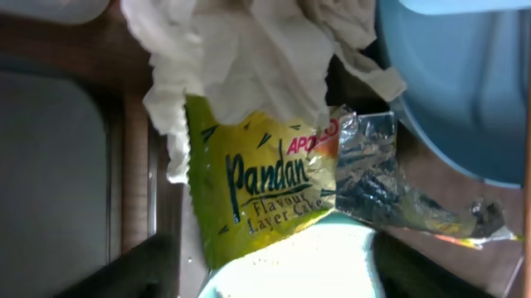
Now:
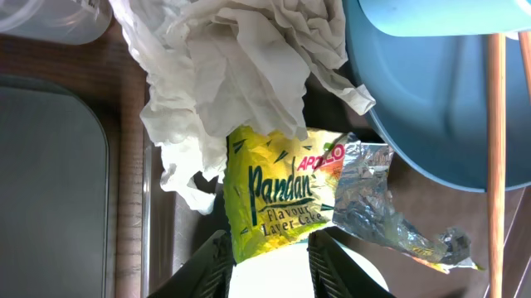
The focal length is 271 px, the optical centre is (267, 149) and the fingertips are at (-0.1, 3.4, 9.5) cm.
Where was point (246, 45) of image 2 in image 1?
[263, 20]
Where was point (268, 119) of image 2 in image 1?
[285, 104]
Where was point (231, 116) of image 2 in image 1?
[243, 100]
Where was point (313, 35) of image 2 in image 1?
[337, 8]
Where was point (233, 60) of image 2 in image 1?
[246, 37]
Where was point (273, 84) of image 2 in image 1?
[293, 64]
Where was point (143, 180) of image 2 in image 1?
[148, 171]
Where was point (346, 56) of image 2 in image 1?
[374, 34]
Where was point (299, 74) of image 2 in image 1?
[321, 53]
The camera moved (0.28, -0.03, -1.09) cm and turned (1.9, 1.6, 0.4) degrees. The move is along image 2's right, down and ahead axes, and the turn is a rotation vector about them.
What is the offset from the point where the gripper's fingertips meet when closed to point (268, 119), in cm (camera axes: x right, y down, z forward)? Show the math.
Match in image 1: (285, 104)
Lens distortion: small
Without the rotation = (285, 104) rotated by (-1.9, -1.6, -0.4) degrees = (277, 113)
Disparity in x = 277 - 268 = 9 px, too small to triangulate
Depth by eye: about 8.8 cm
Right of the camera = (x - centre x) * depth / focal length = (268 - 267) * 8.8 / 271 = 0.0 cm
Down from the camera = (y - centre y) * depth / focal length = (119 - 149) * 8.8 / 271 = -1.0 cm
Offset = (right, down, depth) - fingertips = (0.0, -1.0, 8.8) - (-0.1, 3.4, 9.5) = (0.1, -4.4, -0.7) cm
Between the fingers? no
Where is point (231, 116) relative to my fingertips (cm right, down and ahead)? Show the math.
Match in image 1: (243, 100)
Lens distortion: small
Without the rotation = (243, 100) rotated by (-1.9, -1.6, -0.4) degrees = (235, 109)
Disparity in y = 109 - 116 = -7 px, too small to triangulate
Depth by eye: about 8.7 cm
Right of the camera = (x - centre x) * depth / focal length = (231 - 267) * 8.7 / 271 = -1.2 cm
Down from the camera = (y - centre y) * depth / focal length = (116 - 149) * 8.7 / 271 = -1.1 cm
Offset = (right, down, depth) - fingertips = (-1.2, -1.1, 8.7) - (-0.1, 3.4, 9.5) = (-1.1, -4.5, -0.8) cm
Between the fingers? no
